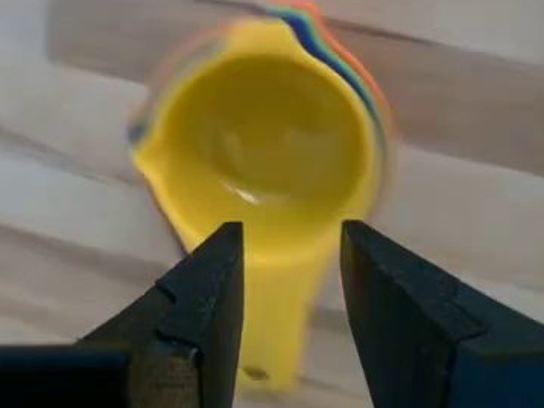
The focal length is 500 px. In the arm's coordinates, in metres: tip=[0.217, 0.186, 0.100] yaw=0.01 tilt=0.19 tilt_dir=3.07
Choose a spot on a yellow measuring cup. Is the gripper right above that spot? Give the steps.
Yellow measuring cup: at (253, 134)
Going straight down, the gripper lands at: (318, 135)
Offset right in the picture ≈ -0.025 m
Offset up in the picture ≈ -0.002 m
Picture right, in the arm's axes = (cos(yaw), sin(yaw)) = (cos(0.01), sin(0.01)) = (1.000, 0.010)
Picture up, in the arm's axes = (-sin(yaw), cos(yaw)) = (-0.010, 1.000)
Move = offset right · picture right + offset up · picture up = -0.025 · (1.000, 0.010) + (-0.002) · (-0.010, 1.000) = (-0.025, -0.002) m
Target = tip + move = (0.217, 0.186) + (-0.025, -0.002) = (0.192, 0.184) m
Distance to move = √((-0.025)² + (-0.002)²) = 0.025 m
Lined up (within 0.02 m)? 0.025 ≥ 0.02, so no
